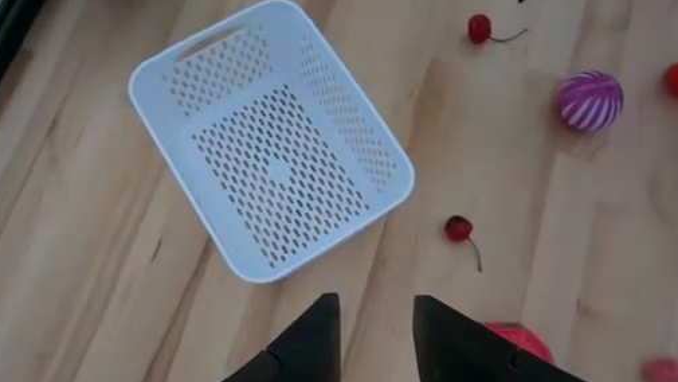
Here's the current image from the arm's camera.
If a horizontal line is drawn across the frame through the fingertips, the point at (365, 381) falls below it.
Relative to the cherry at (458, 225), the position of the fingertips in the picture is lower.
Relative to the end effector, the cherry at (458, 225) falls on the right.
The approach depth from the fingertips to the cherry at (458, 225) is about 10 in.
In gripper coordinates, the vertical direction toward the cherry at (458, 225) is down.
